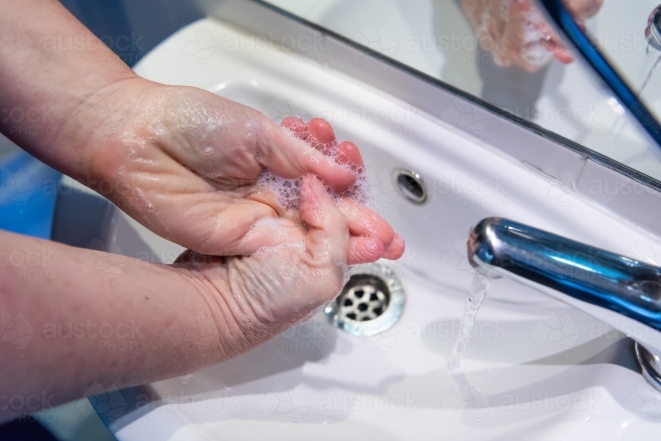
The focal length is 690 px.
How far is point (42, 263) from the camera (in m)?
0.376
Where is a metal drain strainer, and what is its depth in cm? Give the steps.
Pixel: (368, 301)
Endpoints: (338, 327), (396, 276)
Size in the image = √((396 - 338)² + (327 - 276)²) = 77 px
Actual size ≈ 6.2 cm
Distance = focal length · actual size / size in the image = 690 · 6.2 / 77 = 55.6 cm
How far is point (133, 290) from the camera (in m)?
0.401
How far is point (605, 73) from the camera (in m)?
0.473
